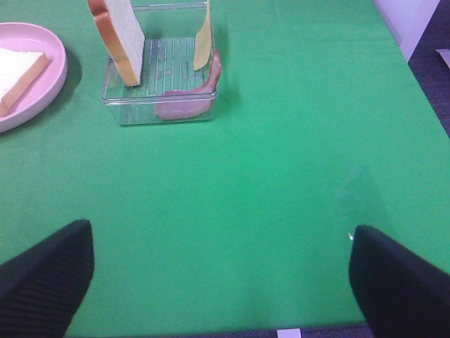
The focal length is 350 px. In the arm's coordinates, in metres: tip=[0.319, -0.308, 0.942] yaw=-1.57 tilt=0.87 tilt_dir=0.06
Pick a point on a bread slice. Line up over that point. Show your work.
Bread slice: at (116, 21)
Going straight down, the gripper lands at: (236, 311)
Offset right in the image ≈ -0.132 m
Offset up in the image ≈ 0.308 m
Image right, in the arm's axes = (cos(yaw), sin(yaw)) = (cos(-1.57), sin(-1.57)) = (0.001, -1.000)
Image up, in the arm's axes = (-sin(yaw), cos(yaw)) = (1.000, 0.001)
Move = offset right × image right + offset up × image up = -0.132 × (0.001, -1.000) + 0.308 × (1.000, 0.001) = (0.308, 0.132) m
Target = tip + move = (0.319, -0.308) + (0.308, 0.132) = (0.627, -0.176) m
Distance to move = √(0.308² + 0.132²) = 0.335 m
Lined up to begin with (within 0.02 m)? 0.335 ≥ 0.02, so no
